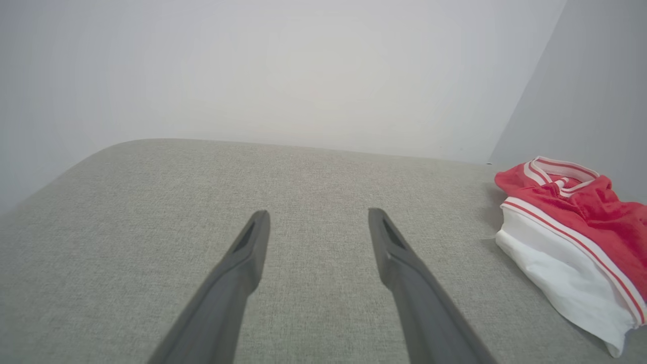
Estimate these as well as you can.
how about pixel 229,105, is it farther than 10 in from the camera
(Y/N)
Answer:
Y
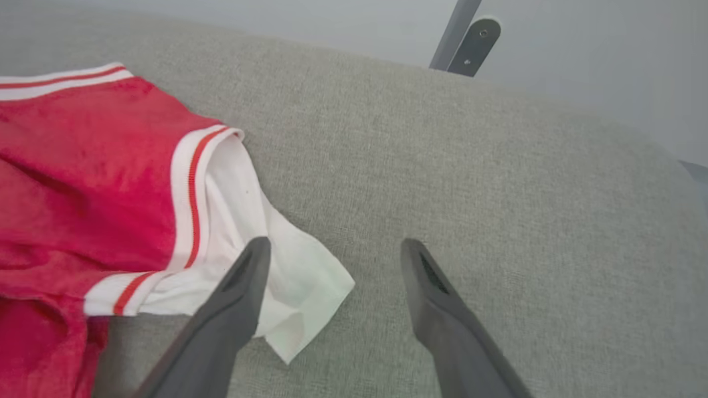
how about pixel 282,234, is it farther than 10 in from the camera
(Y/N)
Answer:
N
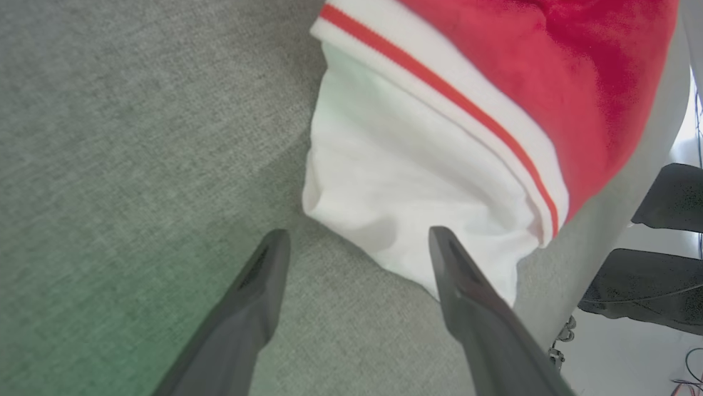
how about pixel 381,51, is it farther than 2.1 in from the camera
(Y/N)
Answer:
Y
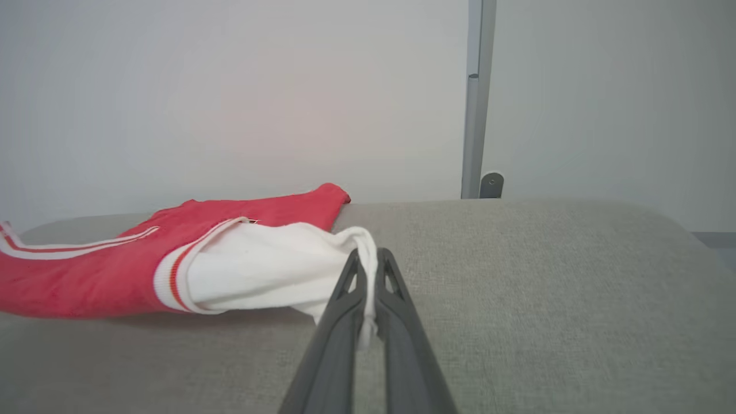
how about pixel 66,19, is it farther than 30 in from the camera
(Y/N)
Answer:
N
